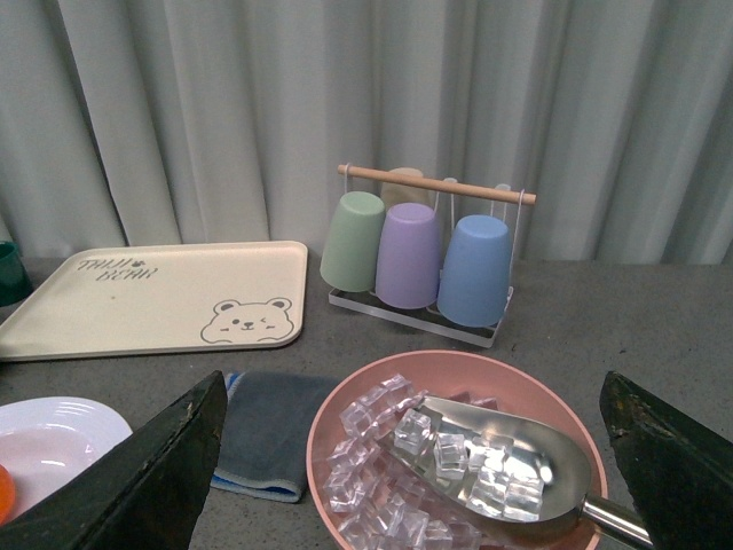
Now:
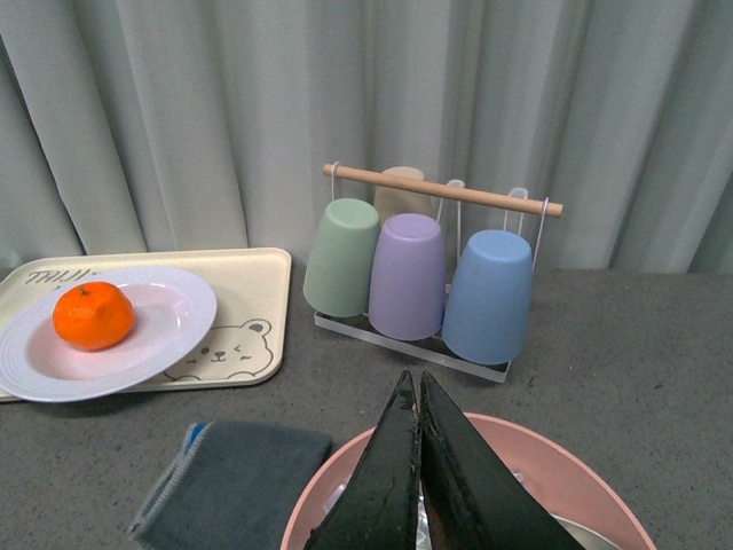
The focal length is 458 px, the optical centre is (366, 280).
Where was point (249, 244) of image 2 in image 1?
[270, 238]
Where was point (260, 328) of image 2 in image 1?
[282, 304]
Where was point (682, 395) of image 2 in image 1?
[642, 358]
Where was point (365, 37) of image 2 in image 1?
[373, 58]
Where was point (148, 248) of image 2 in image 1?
[182, 240]
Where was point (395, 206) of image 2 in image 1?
[398, 199]
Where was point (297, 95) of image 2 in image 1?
[315, 107]
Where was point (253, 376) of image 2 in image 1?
[277, 340]
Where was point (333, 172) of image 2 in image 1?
[346, 171]
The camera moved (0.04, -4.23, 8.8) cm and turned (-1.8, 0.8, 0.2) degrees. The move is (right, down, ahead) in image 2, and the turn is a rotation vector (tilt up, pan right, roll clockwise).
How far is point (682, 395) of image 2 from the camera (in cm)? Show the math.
Match in image 1: (642, 358)
Lens distortion: small
Without the rotation = (642, 358) rotated by (1.8, -0.8, -0.2) degrees = (632, 342)
Disparity in y = 342 - 395 = -53 px
Pixels from centre = 342 - 280 = 62 px
Depth = (focal length * move down - pixels from centre * move ahead) / disparity = (458 * (-4.23) - 62 * 8.8) / (-53) = (-1937.34 - 545.6) / (-53) = -2482.94 / (-53) = 46.8 cm
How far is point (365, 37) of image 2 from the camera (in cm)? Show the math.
Match in image 1: (373, 58)
Lens distortion: small
Without the rotation = (373, 58) rotated by (1.8, -0.8, -0.2) degrees = (366, 40)
Disparity in y = 40 - 37 = 3 px, too small to triangulate
Depth by eye: about 53.5 cm
